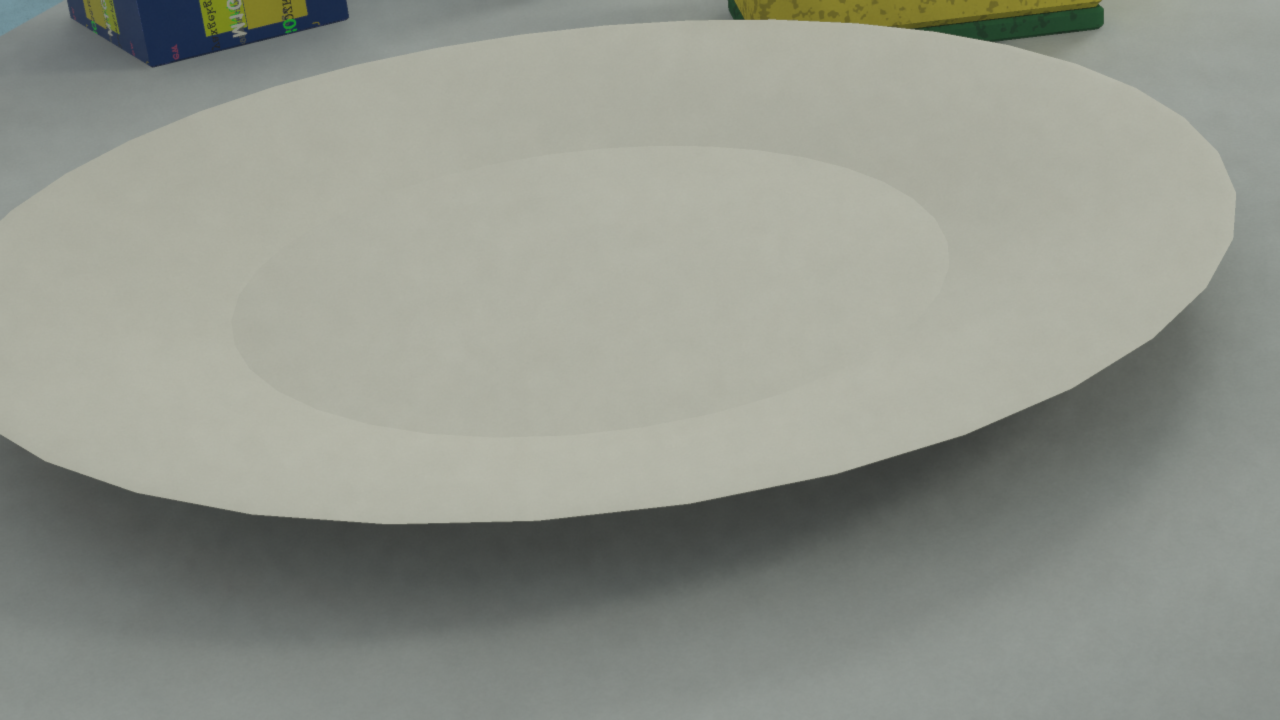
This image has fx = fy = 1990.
camera-to-plate at <596, 270> distance - 401 mm.
closer to viewer point <446, 82> vs point <290, 289> - Point <290, 289>.
point <1158, 161> vs point <330, 468> depth delta - 77 mm.
spatial distance the plate at <596, 270> to point <1158, 161> - 114 mm.
